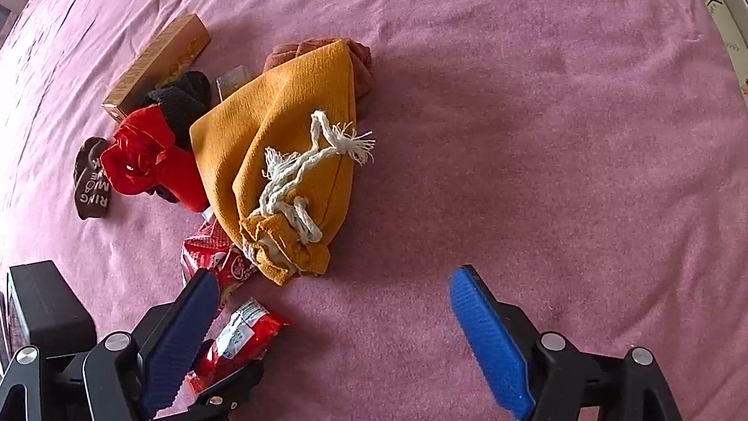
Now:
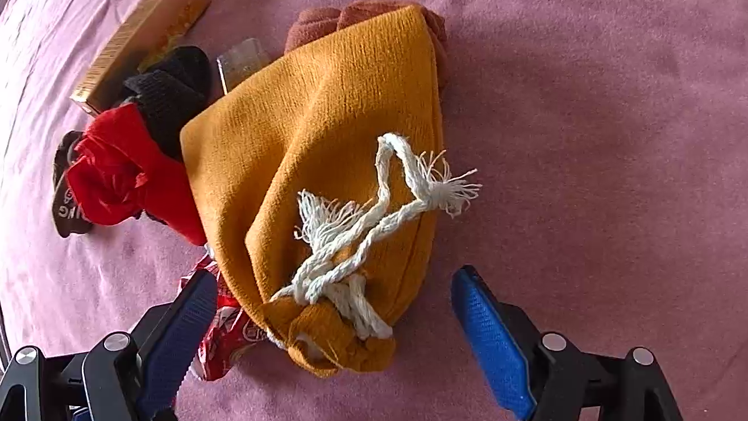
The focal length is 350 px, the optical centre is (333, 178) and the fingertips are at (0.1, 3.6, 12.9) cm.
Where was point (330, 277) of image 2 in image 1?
[281, 192]
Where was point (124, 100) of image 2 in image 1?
[148, 105]
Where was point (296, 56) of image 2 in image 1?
[269, 74]
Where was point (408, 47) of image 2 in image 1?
[333, 64]
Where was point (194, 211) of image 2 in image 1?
[197, 177]
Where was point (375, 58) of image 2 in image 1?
[313, 71]
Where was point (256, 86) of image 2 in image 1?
[243, 93]
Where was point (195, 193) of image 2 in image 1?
[199, 164]
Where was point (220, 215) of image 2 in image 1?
[217, 171]
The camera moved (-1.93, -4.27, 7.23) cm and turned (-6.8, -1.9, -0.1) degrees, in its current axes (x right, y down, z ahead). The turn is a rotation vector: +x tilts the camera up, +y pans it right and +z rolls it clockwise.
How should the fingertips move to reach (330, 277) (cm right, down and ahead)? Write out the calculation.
Match in image 1: (281, 192)
Lens distortion: small
With the camera's turn undone = (281, 192) rotated by (6.8, 1.9, 0.1) degrees = (293, 150)
Shift in y = 150 − 277 = -127 px
Pixels from centre = 150 − 178 = -28 px
Depth = (focal length × move down − pixels from centre × move ahead) ÷ shift = (350 × (-4.27) − (-28) × 7.23) ÷ (-127) = (-1494.5 − (-202.44)) ÷ (-127) = -1292.06 ÷ (-127) = 10.2 cm
Right of the camera = (x − centre x) × depth ÷ focal length = (330 − 333) × 10.2 ÷ 350 = -0.1 cm
Down from the camera = (y − centre y) × depth ÷ focal length = (277 − 178) × 10.2 ÷ 350 = 2.9 cm
Offset = (right, down, depth) − fingertips = (-0.1, 2.9, 10.2) − (0.1, 3.6, 12.9) = (-0.2, -0.7, -2.7) cm
Would closing now pinch that exact spot? maybe
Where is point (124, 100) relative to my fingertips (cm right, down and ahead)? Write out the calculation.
Match in image 1: (148, 105)
Lens distortion: large, but it mostly cancels out here
With the camera's turn undone = (148, 105) rotated by (6.8, 1.9, 0.1) degrees = (157, 62)
Shift in y = 62 − 100 = -38 px
Pixels from centre = 62 − 178 = -116 px
Depth = (focal length × move down − pixels from centre × move ahead) ÷ shift = (350 × (-4.27) − (-116) × 7.23) ÷ (-38) = (-1494.5 − (-838.68)) ÷ (-38) = -655.82 ÷ (-38) = 17.3 cm
Right of the camera ≈ -12.1 cm
Down from the camera ≈ -4.6 cm
Offset = (right, down, depth) − fingertips = (-12.1, -4.6, 17.3) − (0.1, 3.6, 12.9) = (-12.2, -8.2, 4.4) cm
Would closing now pinch that exact spot? no
